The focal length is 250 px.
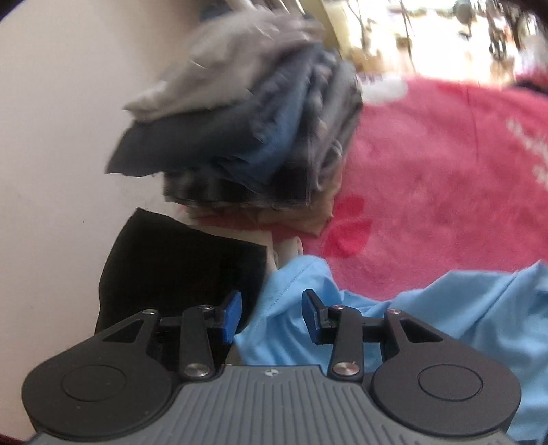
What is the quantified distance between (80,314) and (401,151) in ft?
3.91

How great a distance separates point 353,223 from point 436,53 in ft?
6.03

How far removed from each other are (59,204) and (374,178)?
39.44 inches

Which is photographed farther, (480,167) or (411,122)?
(411,122)

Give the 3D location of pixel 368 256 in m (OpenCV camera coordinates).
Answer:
(0.096, 0.020, 0.244)

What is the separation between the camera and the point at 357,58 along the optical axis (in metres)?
1.42

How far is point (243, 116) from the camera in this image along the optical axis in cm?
17.4

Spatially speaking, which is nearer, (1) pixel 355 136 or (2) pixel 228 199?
(2) pixel 228 199

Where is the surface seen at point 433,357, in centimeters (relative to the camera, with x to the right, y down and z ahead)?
(4.6, 3.4, 5.6)

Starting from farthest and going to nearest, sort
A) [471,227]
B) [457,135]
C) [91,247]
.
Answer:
[91,247], [457,135], [471,227]

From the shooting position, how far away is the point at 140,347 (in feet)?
0.21

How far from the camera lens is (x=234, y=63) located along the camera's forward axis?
18.3cm

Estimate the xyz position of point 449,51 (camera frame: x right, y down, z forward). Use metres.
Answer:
(1.246, -1.300, 1.101)

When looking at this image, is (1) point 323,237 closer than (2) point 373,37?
Yes

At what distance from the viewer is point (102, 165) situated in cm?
81.0

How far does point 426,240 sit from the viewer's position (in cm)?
22.2

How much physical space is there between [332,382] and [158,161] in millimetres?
251

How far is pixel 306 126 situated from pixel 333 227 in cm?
11.3

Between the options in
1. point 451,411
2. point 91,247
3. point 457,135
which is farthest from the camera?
point 91,247

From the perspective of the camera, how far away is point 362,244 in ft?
0.83

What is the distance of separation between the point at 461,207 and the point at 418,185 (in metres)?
0.06

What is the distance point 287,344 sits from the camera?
14.4 cm

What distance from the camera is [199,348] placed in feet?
0.22
